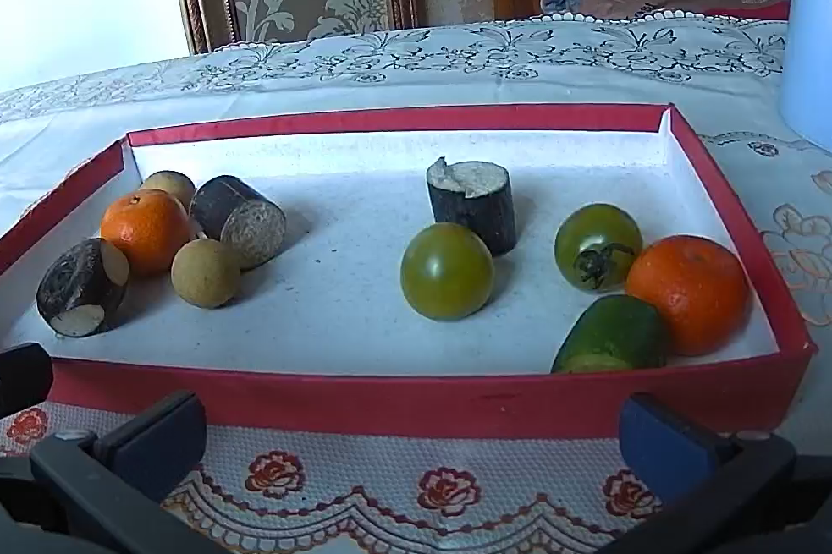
Query: Report the vector from the camera to the orange mandarin as three numbers in cm, with axes x right, y down, z forward.
Result: (-11.4, -0.7, 26.0)
